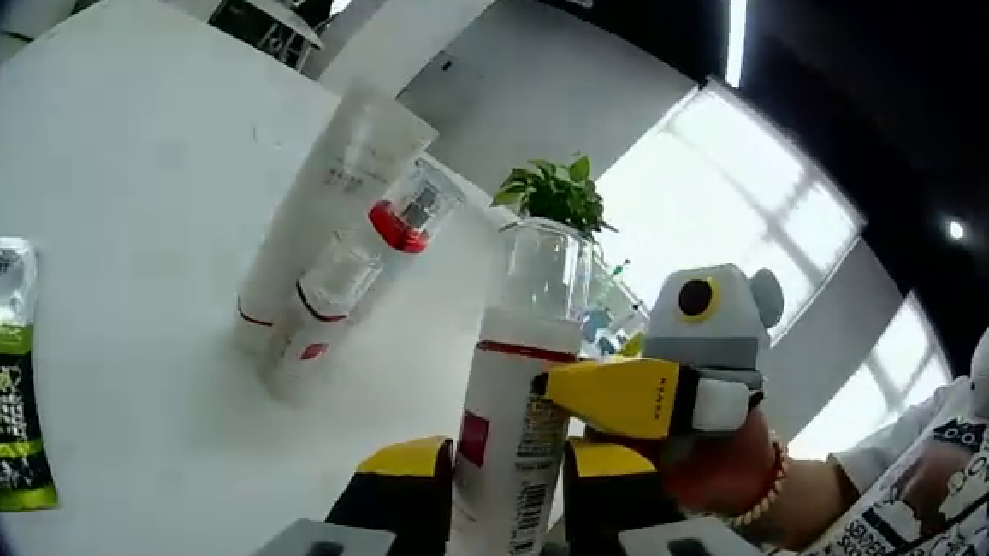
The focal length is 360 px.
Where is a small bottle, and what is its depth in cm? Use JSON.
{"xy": [510, 447], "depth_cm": 9.6}
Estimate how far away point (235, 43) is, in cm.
57.2
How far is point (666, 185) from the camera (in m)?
2.342
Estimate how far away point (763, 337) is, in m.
0.162
